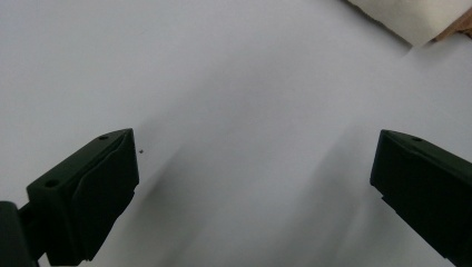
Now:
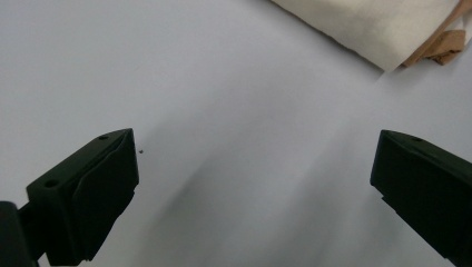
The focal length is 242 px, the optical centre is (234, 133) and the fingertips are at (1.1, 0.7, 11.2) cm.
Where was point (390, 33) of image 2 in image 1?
[425, 4]
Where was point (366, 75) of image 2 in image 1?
[393, 48]
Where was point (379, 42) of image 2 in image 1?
[410, 14]
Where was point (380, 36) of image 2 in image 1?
[413, 6]
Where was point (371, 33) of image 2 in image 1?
[403, 3]
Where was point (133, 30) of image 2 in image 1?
out of view
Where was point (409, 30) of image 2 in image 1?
[446, 2]
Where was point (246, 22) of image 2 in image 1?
out of view
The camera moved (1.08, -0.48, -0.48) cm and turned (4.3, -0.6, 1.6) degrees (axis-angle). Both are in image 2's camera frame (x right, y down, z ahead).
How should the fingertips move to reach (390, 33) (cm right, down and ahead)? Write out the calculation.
Same point in image 1: (425, 4)
Lens distortion: small
Corrected for the turn = (425, 4) rotated by (-4.3, 0.6, -1.6) degrees = (419, 20)
Disparity in x = 419 − 390 = 29 px
Pixels from centre = 419 − 234 = 185 px
Depth = (focal length × move right − pixels from centre × move ahead) / disparity = (242 × 1.08 − 185 × (-0.48)) / 29 = (261.36 − (-88.8)) / 29 = 350.16 / 29 = 12.1 cm
Right of the camera = (x − centre x) × depth / focal length = (390 − 234) × 12.1 / 242 = 7.8 cm
Down from the camera = (y − centre y) × depth / focal length = (33 − 133) × 12.1 / 242 = -5.0 cm
Offset = (right, down, depth) − fingertips = (7.8, -5.0, 12.1) − (1.1, 0.7, 11.2) = (6.7, -5.7, 0.9) cm
If I closed now, would that point be between the fingertips? no
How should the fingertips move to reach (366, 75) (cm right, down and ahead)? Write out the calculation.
Same point in image 1: (393, 48)
Lens distortion: small
Corrected for the turn = (393, 48) rotated by (-4.3, 0.6, -1.6) degrees = (391, 63)
Disparity in x = 391 − 366 = 25 px
Pixels from centre = 391 − 234 = 157 px
Depth = (focal length × move right − pixels from centre × move ahead) / disparity = (242 × 1.08 − 157 × (-0.48)) / 25 = (261.36 − (-75.36)) / 25 = 336.72 / 25 = 13.5 cm
Right of the camera = (x − centre x) × depth / focal length = (366 − 234) × 13.5 / 242 = 7.4 cm
Down from the camera = (y − centre y) × depth / focal length = (75 − 133) × 13.5 / 242 = -3.2 cm
Offset = (right, down, depth) − fingertips = (7.4, -3.2, 13.5) − (1.1, 0.7, 11.2) = (6.3, -3.9, 2.3) cm
If I closed now, would that point be between the fingertips? no
